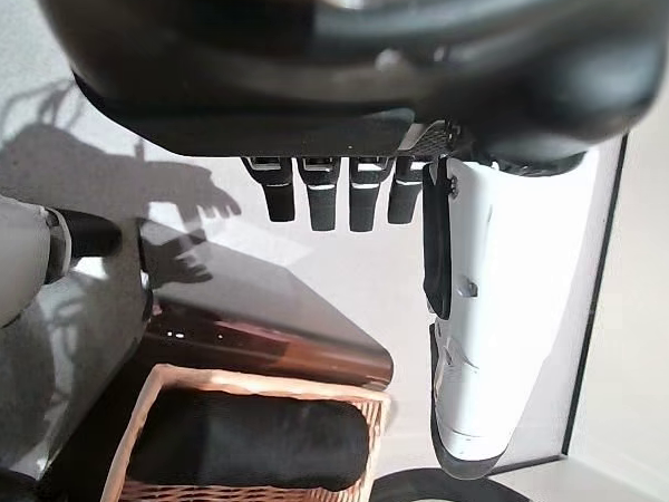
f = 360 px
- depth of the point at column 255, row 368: 322 mm
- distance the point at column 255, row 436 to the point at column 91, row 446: 178 mm
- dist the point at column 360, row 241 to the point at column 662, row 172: 1612 mm
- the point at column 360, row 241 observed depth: 842 mm
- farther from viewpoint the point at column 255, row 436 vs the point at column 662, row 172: the point at column 662, row 172
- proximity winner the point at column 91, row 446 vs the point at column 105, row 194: the point at column 91, row 446
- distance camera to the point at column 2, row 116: 469 mm
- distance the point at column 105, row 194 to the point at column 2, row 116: 142 mm
